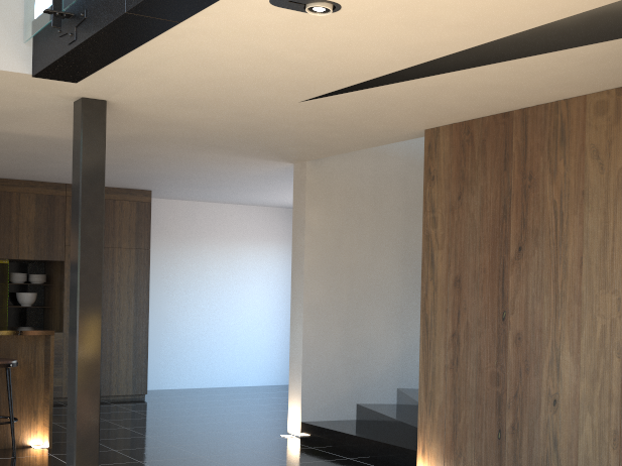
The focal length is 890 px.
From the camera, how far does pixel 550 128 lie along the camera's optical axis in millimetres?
6036

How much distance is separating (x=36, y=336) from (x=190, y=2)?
459 centimetres

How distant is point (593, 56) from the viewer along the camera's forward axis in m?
4.94

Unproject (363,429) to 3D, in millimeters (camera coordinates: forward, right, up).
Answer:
(8295, 489, -1829)

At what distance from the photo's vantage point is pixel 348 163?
9006 millimetres

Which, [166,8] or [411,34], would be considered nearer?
[166,8]

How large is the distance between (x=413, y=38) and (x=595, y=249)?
1.96m

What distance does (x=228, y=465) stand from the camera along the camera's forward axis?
7.10 m

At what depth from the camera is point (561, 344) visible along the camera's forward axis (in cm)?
584

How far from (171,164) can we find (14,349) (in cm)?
259

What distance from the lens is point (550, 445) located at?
585cm

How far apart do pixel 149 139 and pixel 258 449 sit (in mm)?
2895

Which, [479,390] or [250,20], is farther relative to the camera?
[479,390]

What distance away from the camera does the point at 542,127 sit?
6092mm

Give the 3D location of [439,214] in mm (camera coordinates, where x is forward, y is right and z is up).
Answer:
(6873, 961, 136)

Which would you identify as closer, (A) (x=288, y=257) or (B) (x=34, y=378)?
(B) (x=34, y=378)

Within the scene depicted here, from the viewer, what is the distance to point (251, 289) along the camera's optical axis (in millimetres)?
13279

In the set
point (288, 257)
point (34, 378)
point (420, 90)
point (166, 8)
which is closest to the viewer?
point (166, 8)

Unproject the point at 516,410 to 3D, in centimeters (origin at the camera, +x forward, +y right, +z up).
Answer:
(611, 139, -120)

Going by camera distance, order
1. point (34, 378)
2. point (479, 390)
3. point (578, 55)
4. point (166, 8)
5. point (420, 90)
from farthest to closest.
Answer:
point (34, 378) → point (479, 390) → point (420, 90) → point (578, 55) → point (166, 8)

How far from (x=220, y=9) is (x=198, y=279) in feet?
29.2

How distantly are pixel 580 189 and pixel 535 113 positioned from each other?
655 mm

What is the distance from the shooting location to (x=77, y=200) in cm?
597
